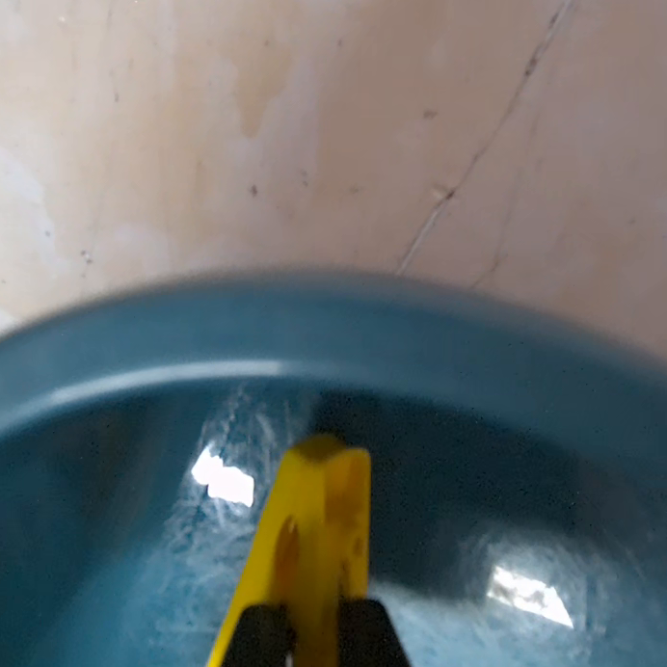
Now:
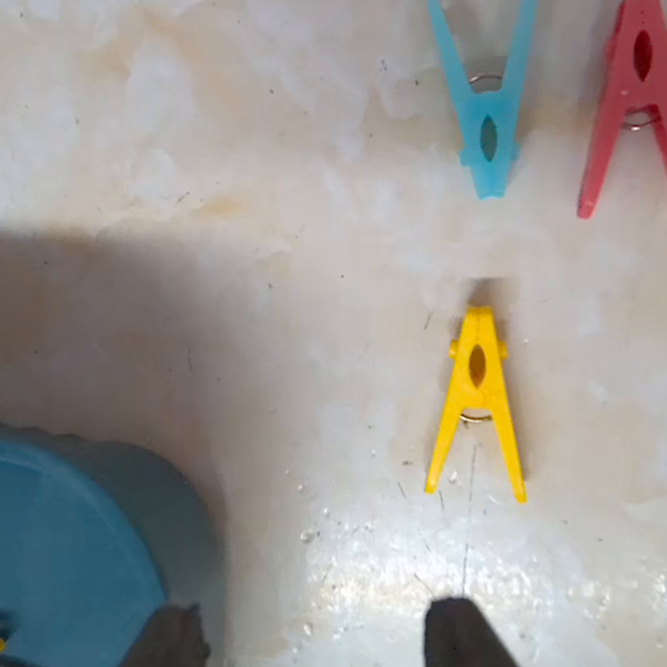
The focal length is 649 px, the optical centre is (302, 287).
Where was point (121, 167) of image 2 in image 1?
out of view
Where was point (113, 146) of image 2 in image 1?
out of view
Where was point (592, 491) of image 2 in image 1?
out of view
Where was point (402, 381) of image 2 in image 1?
out of view
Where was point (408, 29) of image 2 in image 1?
out of view
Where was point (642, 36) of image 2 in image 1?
out of view
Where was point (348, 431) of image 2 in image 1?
out of view
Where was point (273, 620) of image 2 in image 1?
out of view
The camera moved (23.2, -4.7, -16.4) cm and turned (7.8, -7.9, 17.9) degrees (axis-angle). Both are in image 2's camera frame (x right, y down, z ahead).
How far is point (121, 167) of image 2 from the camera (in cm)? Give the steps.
Match in image 1: out of view, so can't triangulate
Estimated depth ≈ 22.1 cm
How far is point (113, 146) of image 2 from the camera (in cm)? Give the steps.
Match in image 1: out of view, so can't triangulate
Estimated depth ≈ 22.1 cm
